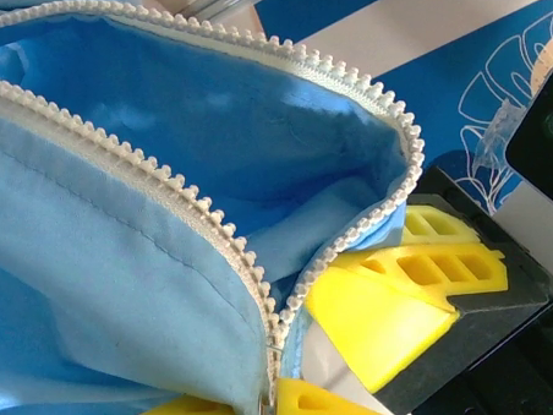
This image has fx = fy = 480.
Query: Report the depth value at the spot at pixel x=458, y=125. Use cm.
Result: About 72.0 centimeters
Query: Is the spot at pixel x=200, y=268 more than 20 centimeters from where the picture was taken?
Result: No
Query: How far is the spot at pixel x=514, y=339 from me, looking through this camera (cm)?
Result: About 16.2 centimeters
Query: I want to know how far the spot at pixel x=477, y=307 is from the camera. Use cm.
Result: About 12.6 centimeters
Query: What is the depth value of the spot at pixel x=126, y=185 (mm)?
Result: About 81 millimeters
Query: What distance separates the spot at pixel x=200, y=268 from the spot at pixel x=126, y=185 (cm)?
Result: About 1.9 centimeters
